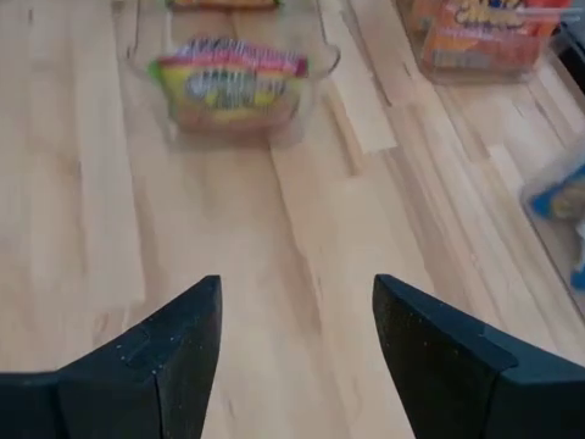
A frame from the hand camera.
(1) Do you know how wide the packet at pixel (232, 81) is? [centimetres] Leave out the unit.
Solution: 8.5
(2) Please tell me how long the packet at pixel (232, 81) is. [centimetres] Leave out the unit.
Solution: 11.9
